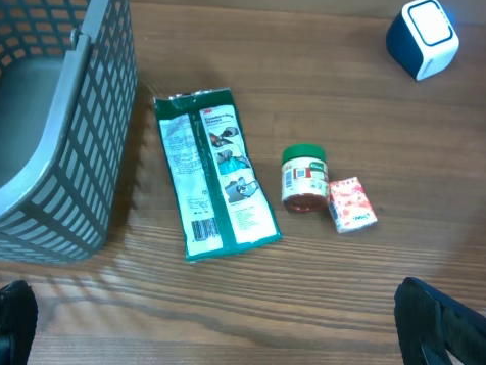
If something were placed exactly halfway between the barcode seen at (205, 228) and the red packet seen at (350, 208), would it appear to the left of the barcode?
no
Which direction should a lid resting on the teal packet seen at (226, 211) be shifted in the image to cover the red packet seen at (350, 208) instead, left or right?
right
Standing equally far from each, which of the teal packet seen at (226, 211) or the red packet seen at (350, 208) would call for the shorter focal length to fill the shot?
the teal packet
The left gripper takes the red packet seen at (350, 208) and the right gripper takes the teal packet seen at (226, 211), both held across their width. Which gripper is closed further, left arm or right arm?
left arm
